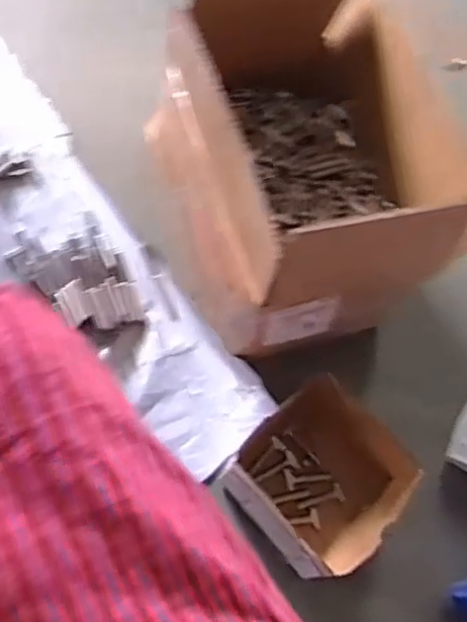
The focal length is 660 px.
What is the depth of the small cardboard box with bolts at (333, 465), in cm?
68.8
